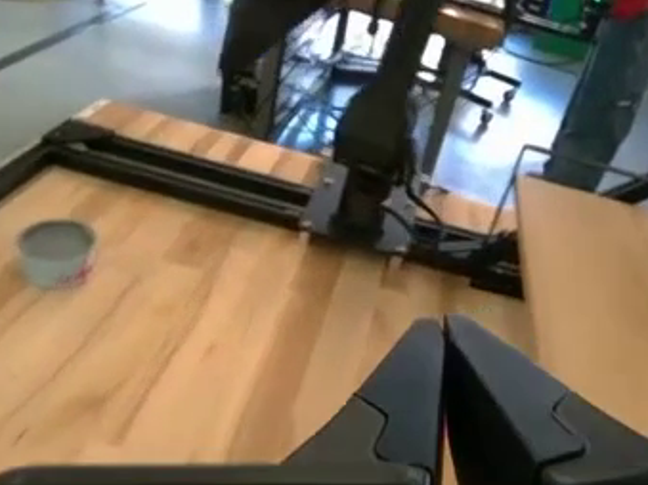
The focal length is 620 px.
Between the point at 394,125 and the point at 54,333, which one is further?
the point at 394,125

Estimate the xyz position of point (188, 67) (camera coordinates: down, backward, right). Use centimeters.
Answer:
(-87.7, -317.3, -67.1)

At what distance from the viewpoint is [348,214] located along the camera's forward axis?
709mm

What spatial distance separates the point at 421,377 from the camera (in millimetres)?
79

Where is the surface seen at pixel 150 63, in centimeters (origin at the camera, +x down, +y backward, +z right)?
(-87.9, -312.5, -84.6)

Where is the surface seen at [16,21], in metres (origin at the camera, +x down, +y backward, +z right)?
(-1.113, -3.248, -1.539)

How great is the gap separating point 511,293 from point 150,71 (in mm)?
2733

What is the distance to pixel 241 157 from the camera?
0.833 meters

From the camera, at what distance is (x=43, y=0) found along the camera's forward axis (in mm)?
3538

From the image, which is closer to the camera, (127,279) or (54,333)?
(54,333)

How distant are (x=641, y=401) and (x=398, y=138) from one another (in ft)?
1.174

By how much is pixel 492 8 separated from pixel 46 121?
1727 millimetres

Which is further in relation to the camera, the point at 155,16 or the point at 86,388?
the point at 155,16

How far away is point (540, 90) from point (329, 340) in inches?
149.03

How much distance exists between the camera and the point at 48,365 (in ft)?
1.683

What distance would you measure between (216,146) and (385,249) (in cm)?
29.2

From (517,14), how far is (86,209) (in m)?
1.592

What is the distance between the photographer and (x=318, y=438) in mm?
66

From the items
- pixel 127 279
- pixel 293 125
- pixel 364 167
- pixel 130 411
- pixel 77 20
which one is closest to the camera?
pixel 130 411

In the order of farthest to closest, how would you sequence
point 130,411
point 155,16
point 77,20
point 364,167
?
point 155,16, point 77,20, point 364,167, point 130,411

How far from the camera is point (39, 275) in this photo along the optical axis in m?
0.579

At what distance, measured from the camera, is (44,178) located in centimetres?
71.9

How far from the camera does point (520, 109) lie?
3.574m
